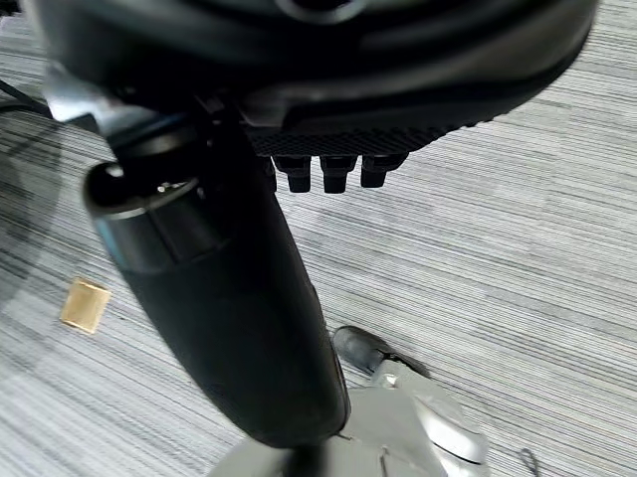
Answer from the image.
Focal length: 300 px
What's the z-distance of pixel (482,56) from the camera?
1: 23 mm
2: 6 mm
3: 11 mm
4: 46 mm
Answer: 4
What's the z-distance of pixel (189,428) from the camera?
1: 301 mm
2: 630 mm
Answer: 2
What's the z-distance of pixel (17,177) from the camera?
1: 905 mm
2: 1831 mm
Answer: 1
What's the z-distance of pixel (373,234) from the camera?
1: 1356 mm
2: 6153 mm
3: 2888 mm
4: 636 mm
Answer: 4
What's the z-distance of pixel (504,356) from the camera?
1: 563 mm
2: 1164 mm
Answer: 1
